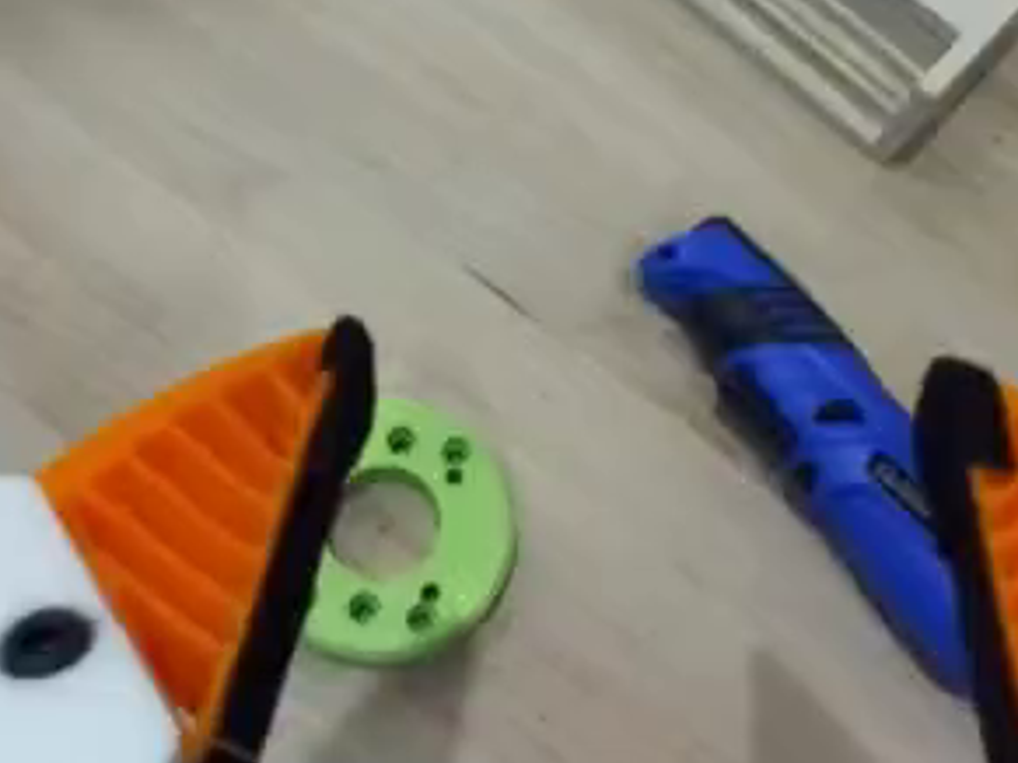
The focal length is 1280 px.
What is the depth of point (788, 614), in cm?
45.4
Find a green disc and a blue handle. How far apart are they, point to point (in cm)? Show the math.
Green disc: at (379, 621), depth ~ 40.9 cm
Blue handle: at (806, 400), depth ~ 44.3 cm
Gap across the image ~ 15.7 cm
Depth gap = 44.3 - 40.9 = 3.4 cm
Distance = sqrt(gap across the image**2 + depth gap**2) = sqrt(15.7**2 + 3.4**2) = 16.1 cm
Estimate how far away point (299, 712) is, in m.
0.413
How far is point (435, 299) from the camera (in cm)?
47.6
